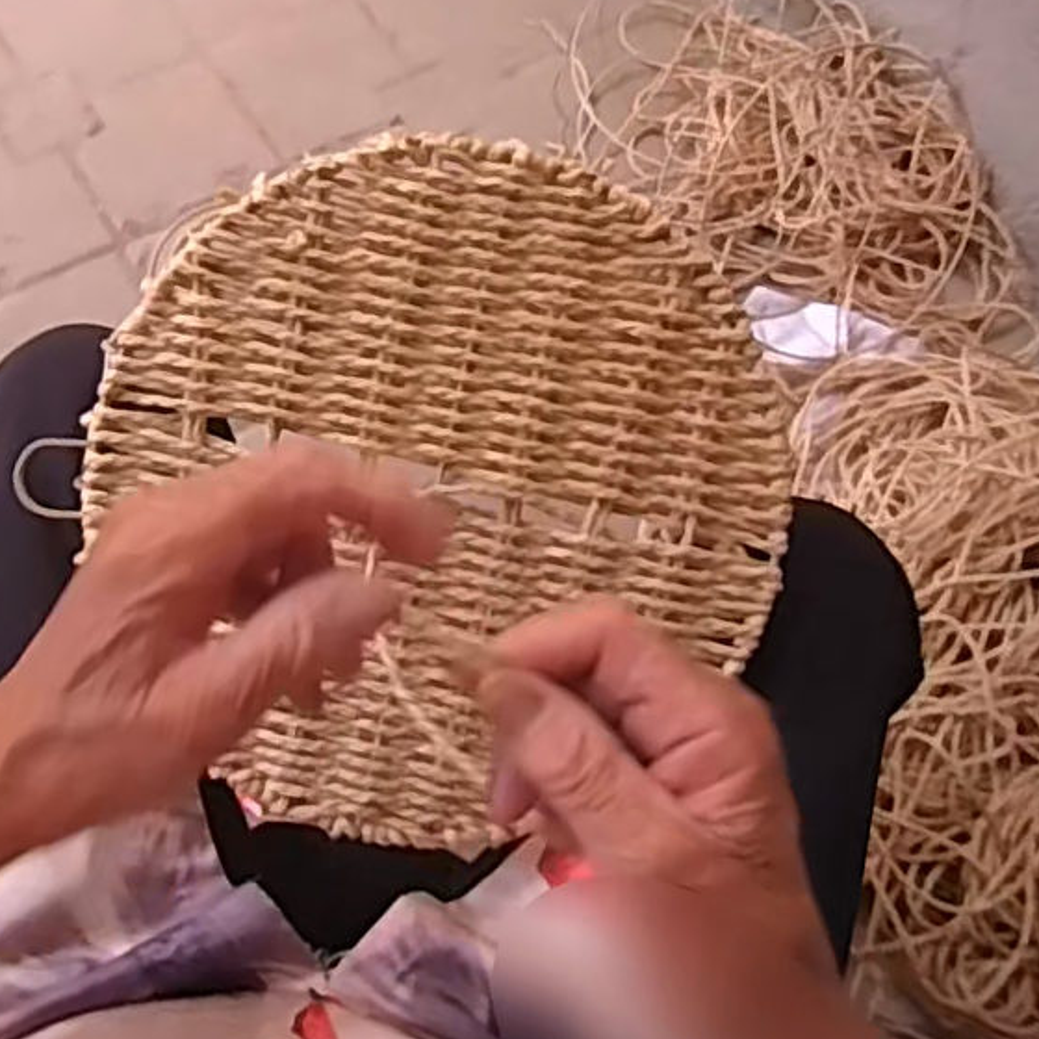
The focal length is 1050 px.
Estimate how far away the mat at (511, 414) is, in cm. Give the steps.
Opposite edges: (444, 134), (448, 855)
Actual size: about 29.3 cm
Apparent size = sqrt((448 - 444)^2 + (855 - 134)^2) = 721 px
Depth = focal length * actual size / apparent size = 1050 * 29.3 / 721 = 42.7 cm
